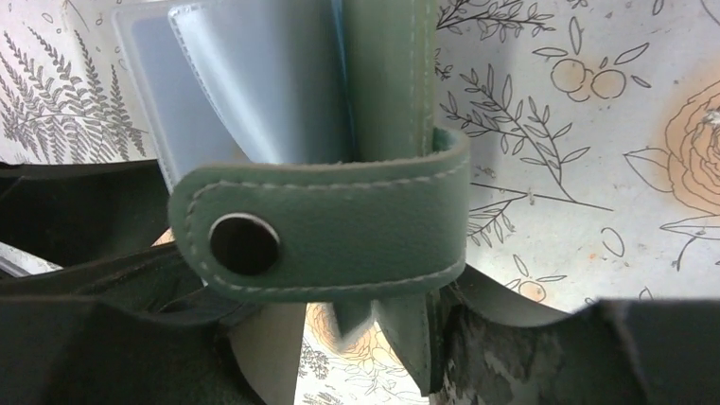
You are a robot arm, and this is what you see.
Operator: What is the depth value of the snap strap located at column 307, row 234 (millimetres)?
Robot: That's 64 millimetres.
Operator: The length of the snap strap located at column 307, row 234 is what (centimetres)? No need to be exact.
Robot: Approximately 5 centimetres.
